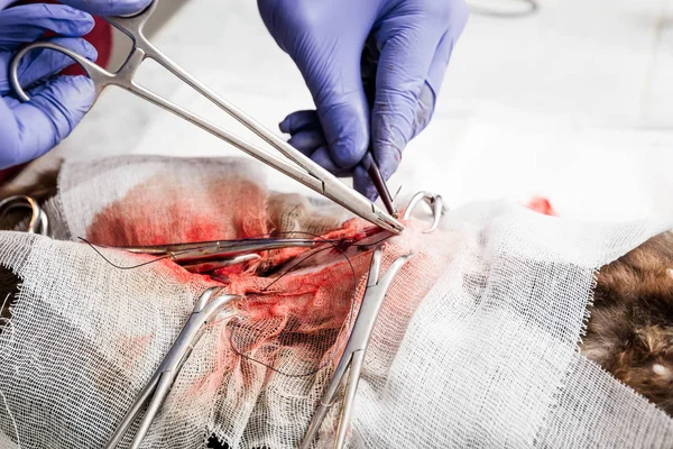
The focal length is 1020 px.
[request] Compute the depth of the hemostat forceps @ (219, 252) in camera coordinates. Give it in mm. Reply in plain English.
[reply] Roughly 410 mm from the viewpoint.
